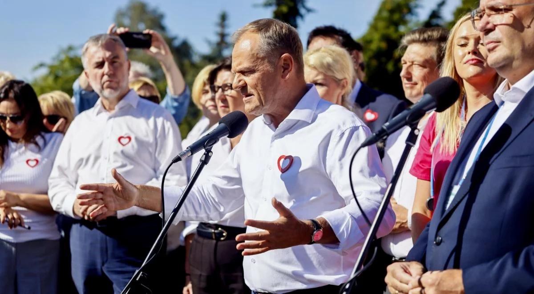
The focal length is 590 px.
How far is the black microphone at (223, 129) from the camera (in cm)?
308.0
